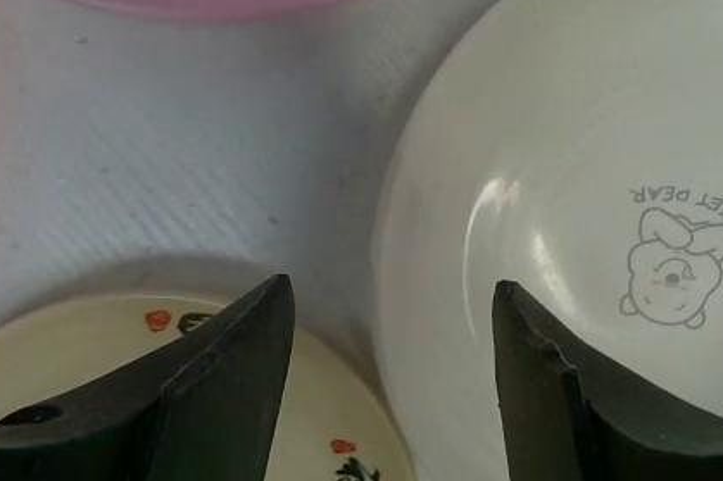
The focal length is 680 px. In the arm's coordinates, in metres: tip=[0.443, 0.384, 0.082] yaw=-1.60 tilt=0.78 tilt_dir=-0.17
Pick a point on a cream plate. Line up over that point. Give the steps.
Cream plate: pixel (701, 137)
Spot straight below the gripper: (373, 251)
Offset right in the image ≈ 0.101 m
Offset up in the image ≈ 0.034 m
Image right, in the arm's axes = (cos(yaw), sin(yaw)) = (cos(-1.60), sin(-1.60)) = (-0.029, -1.000)
Image up, in the arm's axes = (-sin(yaw), cos(yaw)) = (1.000, -0.029)
Move = offset right · image right + offset up · image up = 0.101 · (-0.029, -1.000) + 0.034 · (1.000, -0.029) = (0.031, -0.102) m
Target = tip + move = (0.443, 0.384) + (0.031, -0.102) = (0.474, 0.282) m
Distance to move = √(0.031² + (-0.102)²) = 0.107 m
Lined up before moving (within 0.02 m)? 0.107 ≥ 0.02, so no
